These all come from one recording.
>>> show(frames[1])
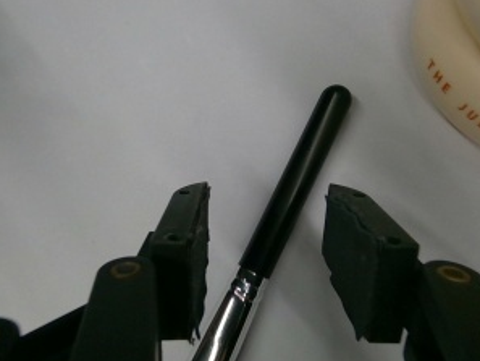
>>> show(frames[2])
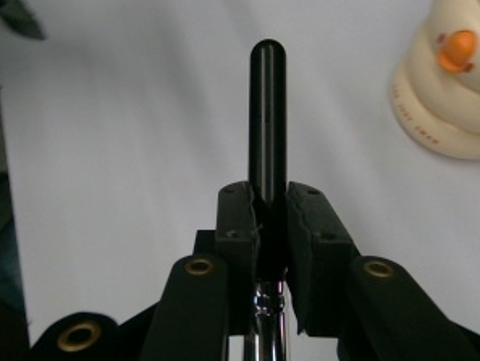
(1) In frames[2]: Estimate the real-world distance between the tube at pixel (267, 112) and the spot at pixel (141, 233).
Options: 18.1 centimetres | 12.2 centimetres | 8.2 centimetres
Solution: 18.1 centimetres
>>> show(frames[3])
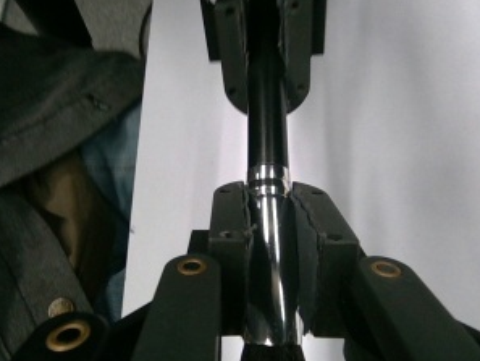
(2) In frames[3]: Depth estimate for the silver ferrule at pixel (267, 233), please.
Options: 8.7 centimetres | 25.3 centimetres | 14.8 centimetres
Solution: 8.7 centimetres
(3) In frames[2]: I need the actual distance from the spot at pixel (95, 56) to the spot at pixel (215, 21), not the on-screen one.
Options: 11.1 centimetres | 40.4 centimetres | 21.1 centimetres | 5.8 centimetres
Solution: 11.1 centimetres
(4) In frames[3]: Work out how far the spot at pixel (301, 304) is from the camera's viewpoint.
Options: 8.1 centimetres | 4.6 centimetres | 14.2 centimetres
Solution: 8.1 centimetres
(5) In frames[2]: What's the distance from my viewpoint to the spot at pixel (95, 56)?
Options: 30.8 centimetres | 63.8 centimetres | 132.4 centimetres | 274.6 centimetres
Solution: 30.8 centimetres
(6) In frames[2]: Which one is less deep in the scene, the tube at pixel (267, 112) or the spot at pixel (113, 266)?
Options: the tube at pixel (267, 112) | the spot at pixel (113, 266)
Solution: the tube at pixel (267, 112)
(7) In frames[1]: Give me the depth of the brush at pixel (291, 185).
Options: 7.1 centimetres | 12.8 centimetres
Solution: 12.8 centimetres
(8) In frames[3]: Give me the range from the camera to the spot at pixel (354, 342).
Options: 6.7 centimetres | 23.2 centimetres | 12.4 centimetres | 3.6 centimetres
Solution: 6.7 centimetres
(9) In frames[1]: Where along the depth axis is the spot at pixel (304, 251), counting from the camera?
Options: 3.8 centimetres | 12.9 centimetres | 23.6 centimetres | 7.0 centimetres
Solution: 12.9 centimetres
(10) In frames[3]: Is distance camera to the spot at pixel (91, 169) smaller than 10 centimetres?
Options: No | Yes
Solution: No
